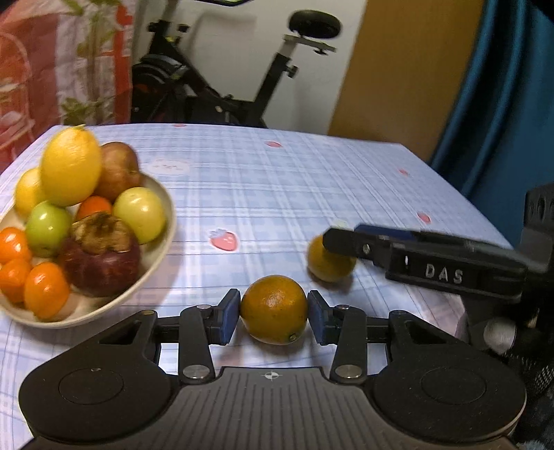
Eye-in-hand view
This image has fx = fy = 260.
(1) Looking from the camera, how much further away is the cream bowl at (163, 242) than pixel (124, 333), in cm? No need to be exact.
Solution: The cream bowl at (163, 242) is 11 cm farther back.
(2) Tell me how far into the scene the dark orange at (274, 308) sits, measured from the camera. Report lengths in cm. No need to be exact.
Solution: About 13 cm from the camera.
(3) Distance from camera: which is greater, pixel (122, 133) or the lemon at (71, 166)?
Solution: Looks like pixel (122, 133).
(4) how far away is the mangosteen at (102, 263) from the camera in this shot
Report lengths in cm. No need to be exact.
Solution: 13 cm from the camera.
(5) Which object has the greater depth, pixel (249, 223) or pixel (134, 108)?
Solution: That would be pixel (134, 108).
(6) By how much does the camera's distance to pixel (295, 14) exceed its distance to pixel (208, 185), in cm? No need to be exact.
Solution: Pixel (295, 14) is 35 cm farther back.
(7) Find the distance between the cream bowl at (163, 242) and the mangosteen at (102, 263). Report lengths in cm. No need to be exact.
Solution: roughly 6 cm
